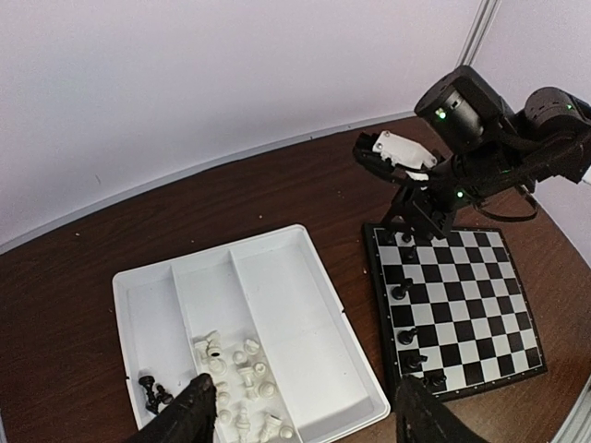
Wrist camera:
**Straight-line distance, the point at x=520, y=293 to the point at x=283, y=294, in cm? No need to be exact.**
roughly 39 cm

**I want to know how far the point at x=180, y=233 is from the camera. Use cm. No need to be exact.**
roughly 44 cm

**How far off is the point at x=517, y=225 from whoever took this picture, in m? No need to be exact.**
roughly 0.55 m

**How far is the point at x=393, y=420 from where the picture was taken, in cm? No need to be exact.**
roughly 32 cm

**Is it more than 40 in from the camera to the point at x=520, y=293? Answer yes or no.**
no

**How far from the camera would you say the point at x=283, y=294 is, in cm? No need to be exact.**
roughly 41 cm

